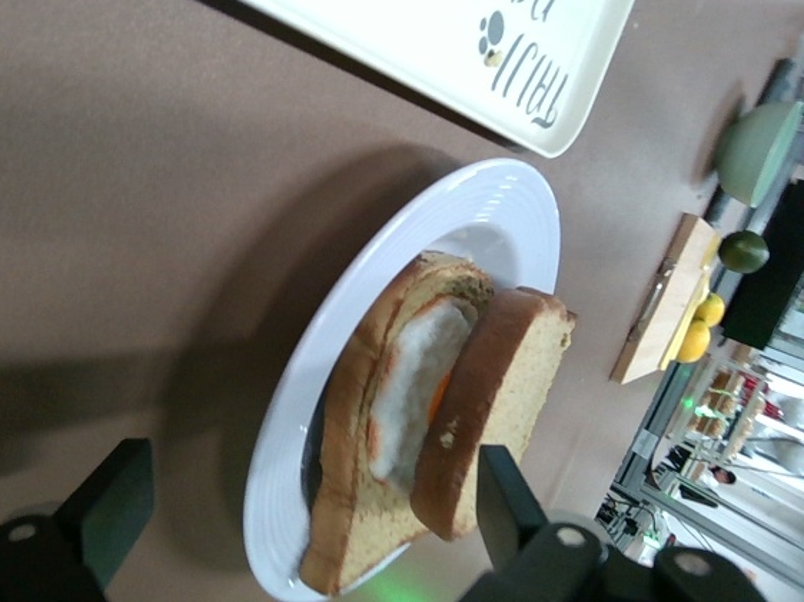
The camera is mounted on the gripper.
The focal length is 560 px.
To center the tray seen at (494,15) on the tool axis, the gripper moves 7.1 cm right and 16.2 cm up.
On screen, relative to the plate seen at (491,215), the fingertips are lower.
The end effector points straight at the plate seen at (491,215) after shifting 7.1 cm right and 7.7 cm up.
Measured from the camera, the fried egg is 22.8 cm away.
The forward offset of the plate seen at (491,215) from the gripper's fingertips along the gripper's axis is 8.1 cm.
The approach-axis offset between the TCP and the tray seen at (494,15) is 8.4 cm.
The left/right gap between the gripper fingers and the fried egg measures 3.9 cm right.
